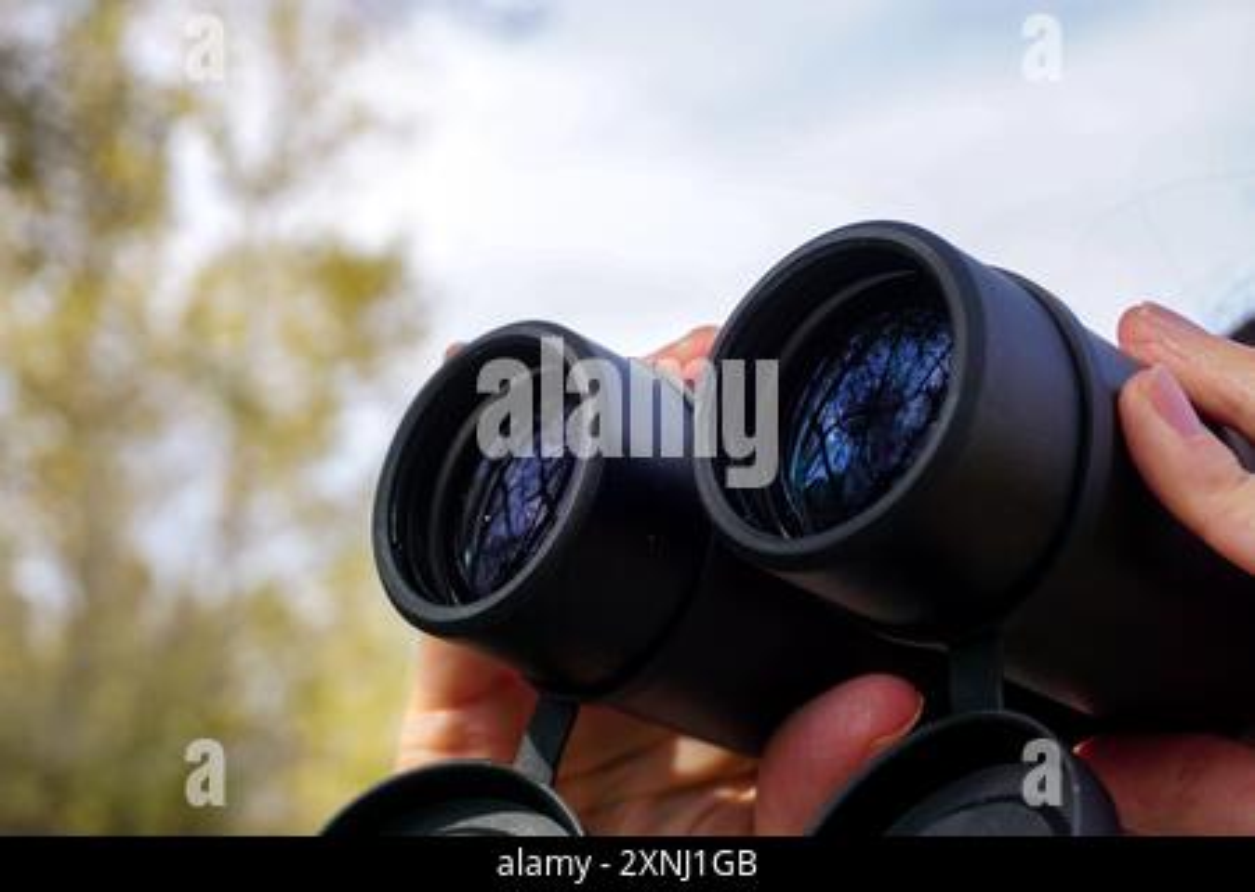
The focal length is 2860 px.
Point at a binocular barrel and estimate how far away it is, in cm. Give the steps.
Pixel: (598, 547)
Endpoints: (408, 413), (932, 681)
Apparent size = √((932 − 408)² + (681 − 413)²) = 589 px
Actual size ≈ 9.5 cm
Depth = focal length × actual size ÷ apparent size = 2860 × 9.5 ÷ 589 = 46.1 cm
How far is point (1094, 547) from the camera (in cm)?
41.1
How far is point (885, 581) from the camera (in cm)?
40.8
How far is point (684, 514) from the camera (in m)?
0.454
